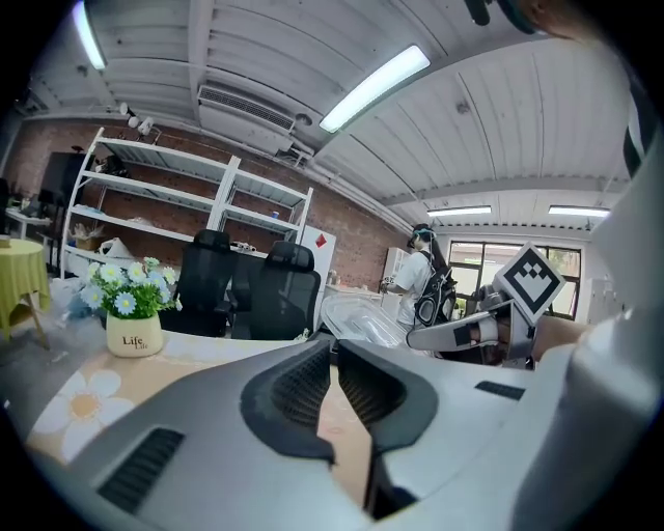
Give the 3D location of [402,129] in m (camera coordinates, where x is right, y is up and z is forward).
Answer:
(0.860, 1.655, 1.453)

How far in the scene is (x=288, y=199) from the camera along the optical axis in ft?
6.692

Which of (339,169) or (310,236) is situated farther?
(339,169)

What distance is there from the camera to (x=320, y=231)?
6.812 ft

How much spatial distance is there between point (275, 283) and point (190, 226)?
1.746m

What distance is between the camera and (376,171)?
8.086ft

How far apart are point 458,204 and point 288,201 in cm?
326.6

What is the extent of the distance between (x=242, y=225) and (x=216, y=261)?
107.3 cm

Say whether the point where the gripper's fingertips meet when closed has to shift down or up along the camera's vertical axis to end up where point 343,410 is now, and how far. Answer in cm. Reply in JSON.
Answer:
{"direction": "down", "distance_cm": 21.3}

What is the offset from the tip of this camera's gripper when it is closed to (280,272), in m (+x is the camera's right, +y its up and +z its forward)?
(-0.344, 0.004, 0.899)

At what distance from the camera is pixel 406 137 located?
1560 millimetres

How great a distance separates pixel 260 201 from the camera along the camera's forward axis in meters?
2.129

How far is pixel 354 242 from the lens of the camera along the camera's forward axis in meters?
3.220

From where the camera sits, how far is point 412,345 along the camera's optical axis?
0.173 meters

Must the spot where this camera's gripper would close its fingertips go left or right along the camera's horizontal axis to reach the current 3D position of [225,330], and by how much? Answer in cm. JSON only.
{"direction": "left", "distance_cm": 78.1}

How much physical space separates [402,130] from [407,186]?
125.3cm

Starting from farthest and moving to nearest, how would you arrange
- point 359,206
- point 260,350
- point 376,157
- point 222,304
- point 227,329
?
point 359,206 → point 376,157 → point 227,329 → point 222,304 → point 260,350

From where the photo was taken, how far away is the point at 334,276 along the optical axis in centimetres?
293.2

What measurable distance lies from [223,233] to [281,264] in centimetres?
67.0

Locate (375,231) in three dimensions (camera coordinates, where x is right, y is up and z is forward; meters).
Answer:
(1.022, 0.773, 3.540)

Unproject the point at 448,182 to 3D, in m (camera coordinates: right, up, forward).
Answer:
(1.965, 1.389, 2.079)

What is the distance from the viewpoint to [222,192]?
52.86 inches

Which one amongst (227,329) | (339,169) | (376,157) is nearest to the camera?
(227,329)

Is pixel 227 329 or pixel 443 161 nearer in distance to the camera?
pixel 227 329

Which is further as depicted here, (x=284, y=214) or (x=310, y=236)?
(x=284, y=214)

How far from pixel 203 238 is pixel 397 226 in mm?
3957

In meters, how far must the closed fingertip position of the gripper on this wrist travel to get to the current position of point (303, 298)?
0.998
